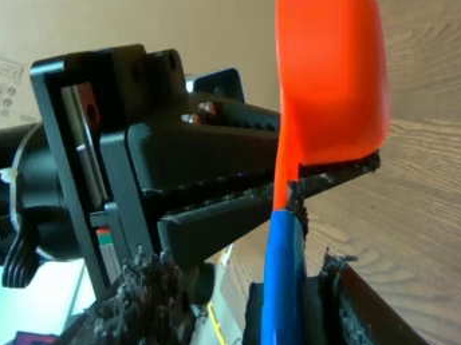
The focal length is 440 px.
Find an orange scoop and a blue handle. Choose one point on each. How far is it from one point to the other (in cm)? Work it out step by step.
Orange scoop: at (335, 108), depth ≈ 11.9 cm
Blue handle: at (282, 332), depth ≈ 6.6 cm
Gap across the image ≈ 4.0 cm
Depth gap = 11.9 - 6.6 = 5.3 cm
Straight-line distance = √(gap across the image² + depth gap²) = √(4.0² + 5.3²) = 6.6 cm
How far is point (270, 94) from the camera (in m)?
1.04
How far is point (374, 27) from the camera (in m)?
0.12
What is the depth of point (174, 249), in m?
0.14
